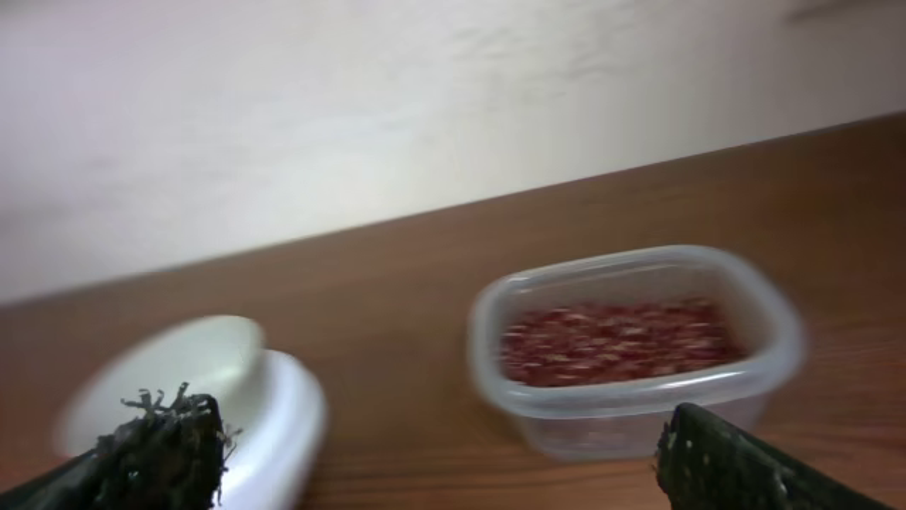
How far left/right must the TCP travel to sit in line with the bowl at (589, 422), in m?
0.069 m to the right
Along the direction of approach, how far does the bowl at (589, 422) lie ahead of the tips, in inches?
about 4.0 in
